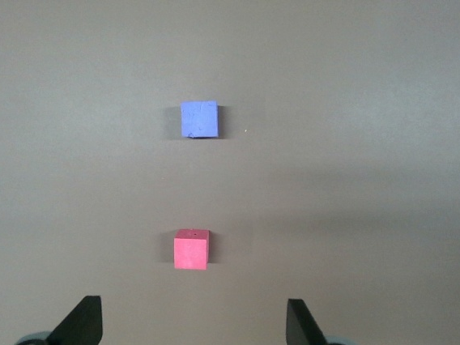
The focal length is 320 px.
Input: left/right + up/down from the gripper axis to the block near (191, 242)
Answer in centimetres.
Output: Left: 3.3 centimeters / down: 5.6 centimeters.
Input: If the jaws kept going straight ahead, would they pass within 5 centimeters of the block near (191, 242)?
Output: Nope.
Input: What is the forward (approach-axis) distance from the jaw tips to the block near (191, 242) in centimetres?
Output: About 41.0 centimeters.
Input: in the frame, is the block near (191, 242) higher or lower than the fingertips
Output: Higher.
